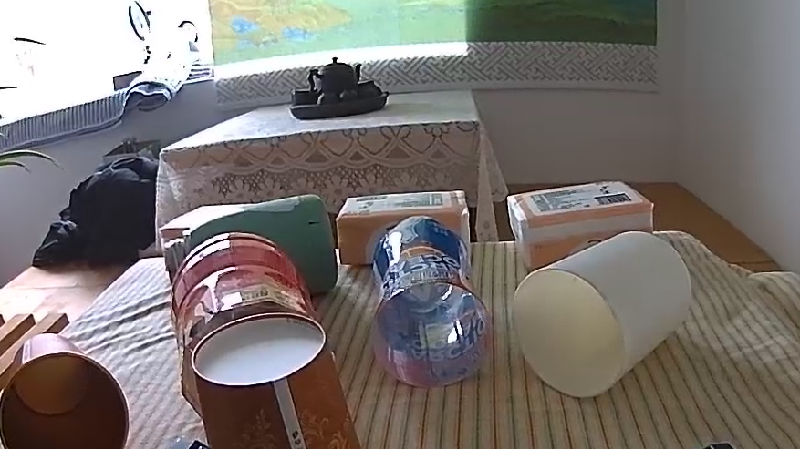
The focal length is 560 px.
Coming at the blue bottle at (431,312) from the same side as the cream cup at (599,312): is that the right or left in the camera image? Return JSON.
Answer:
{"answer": "right"}
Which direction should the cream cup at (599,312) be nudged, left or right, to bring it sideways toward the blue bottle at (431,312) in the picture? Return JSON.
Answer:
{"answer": "left"}
